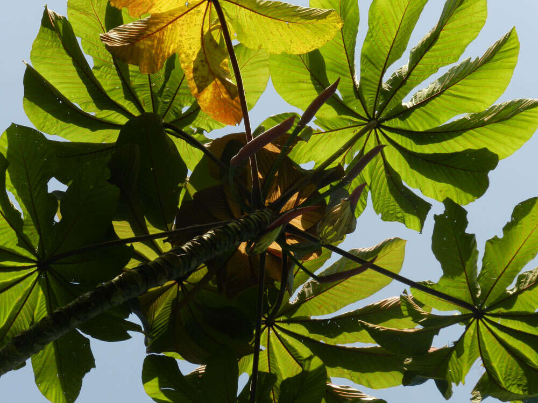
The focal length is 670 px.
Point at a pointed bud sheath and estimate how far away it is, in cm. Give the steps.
Pixel: (277, 229)
Endpoints: (249, 253), (318, 206)
Size in the image = sqrt((318 - 249)^2 + (253 - 206)^2) = 83 px
Actual size ≈ 14.0 cm
Distance = focal length * actual size / size in the image = 670 * 14.0 / 83 = 113.0 cm
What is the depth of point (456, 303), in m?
1.369
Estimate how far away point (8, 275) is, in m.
1.299
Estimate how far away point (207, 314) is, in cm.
135.4
